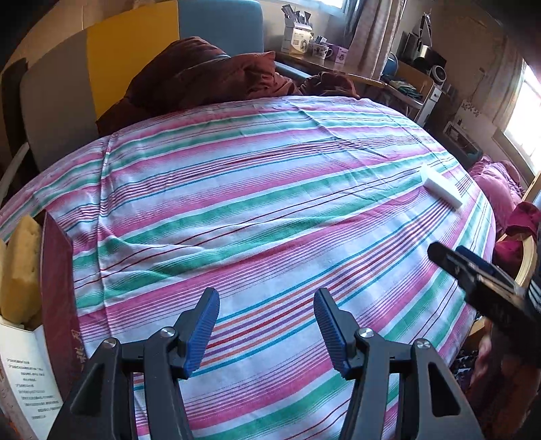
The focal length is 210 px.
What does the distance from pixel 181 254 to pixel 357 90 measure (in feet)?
4.366

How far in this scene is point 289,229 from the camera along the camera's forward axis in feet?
0.622

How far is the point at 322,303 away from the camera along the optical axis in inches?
3.84

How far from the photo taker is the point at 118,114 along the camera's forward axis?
0.291 meters

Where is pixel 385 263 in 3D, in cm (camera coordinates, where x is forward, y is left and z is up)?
(18.0, -12.0, -2.6)

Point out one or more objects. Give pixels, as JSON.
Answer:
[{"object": "yellow sponge", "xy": [20, 271]}, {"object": "box", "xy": [56, 271]}]

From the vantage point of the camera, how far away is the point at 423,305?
0.157 metres

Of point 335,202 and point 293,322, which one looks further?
point 335,202

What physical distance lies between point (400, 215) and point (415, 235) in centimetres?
3.3

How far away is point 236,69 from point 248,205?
255 millimetres

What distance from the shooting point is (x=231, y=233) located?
17.8 centimetres

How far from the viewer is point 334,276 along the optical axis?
167mm

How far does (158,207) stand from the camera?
0.183 meters

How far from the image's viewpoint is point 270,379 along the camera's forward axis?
11.6 centimetres

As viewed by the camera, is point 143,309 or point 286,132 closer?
point 143,309

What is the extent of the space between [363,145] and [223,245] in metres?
0.299

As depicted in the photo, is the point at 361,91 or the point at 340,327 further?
the point at 361,91

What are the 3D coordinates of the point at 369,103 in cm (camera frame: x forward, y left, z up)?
(47.4, -31.5, 40.1)
